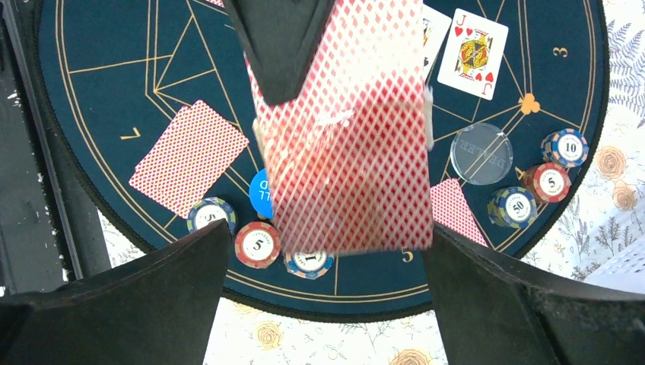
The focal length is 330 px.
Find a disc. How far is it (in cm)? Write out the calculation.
Location: (256, 239)
Edge pixels: (257, 221), (257, 268)
Apparent size = 268 - 221 = 47 px
Actual size: about 4.0 cm
Depth = focal length * actual size / apparent size = 330 * 4.0 / 47 = 28.1 cm
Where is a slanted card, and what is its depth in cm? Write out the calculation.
Location: (473, 53)
Edge pixels: (445, 47), (501, 61)
Apparent size = sqrt((501 - 445)^2 + (61 - 47)^2) = 58 px
Actual size: about 6.3 cm
Depth = focal length * actual size / apparent size = 330 * 6.3 / 58 = 35.8 cm
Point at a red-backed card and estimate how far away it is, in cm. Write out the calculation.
Location: (202, 144)
Edge pixels: (155, 200), (222, 117)
Apparent size = sqrt((222 - 155)^2 + (200 - 117)^2) = 107 px
Actual size: about 9.7 cm
Depth = focal length * actual size / apparent size = 330 * 9.7 / 107 = 29.9 cm
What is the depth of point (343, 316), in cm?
30.7
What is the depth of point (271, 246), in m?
0.289
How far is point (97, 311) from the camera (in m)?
0.064
